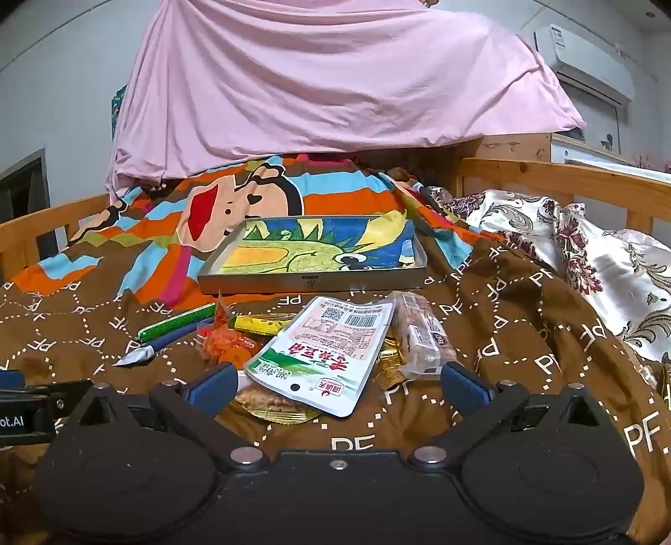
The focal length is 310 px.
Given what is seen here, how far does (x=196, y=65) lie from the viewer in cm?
83.2

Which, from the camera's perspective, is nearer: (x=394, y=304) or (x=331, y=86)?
(x=394, y=304)

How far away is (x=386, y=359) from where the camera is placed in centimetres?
28.5

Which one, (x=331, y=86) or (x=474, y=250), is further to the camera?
(x=331, y=86)

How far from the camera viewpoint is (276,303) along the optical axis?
1.416ft

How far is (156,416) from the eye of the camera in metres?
0.072

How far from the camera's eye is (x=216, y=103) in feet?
2.829

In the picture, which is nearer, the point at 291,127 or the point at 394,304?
the point at 394,304

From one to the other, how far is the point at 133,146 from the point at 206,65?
0.391 meters

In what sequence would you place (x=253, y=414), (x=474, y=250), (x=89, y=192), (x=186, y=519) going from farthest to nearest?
(x=89, y=192)
(x=474, y=250)
(x=253, y=414)
(x=186, y=519)

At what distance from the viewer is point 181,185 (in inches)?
31.35

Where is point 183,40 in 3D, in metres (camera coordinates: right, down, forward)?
(-0.593, -0.951, 0.800)

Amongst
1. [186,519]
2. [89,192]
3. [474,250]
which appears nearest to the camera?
[186,519]

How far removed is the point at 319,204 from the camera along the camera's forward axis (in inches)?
28.13

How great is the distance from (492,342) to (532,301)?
0.280 feet

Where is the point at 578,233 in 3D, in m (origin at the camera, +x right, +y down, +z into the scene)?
(0.312, -0.072, 0.315)

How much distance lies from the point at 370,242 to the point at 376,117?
43.2cm

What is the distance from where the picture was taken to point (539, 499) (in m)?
0.036

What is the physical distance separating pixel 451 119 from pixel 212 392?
2.955 feet

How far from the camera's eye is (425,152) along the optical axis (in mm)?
999

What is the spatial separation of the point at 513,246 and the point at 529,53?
2.870 ft

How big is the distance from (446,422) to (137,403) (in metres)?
0.204

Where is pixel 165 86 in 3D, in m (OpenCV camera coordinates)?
(-0.633, -0.739, 0.838)
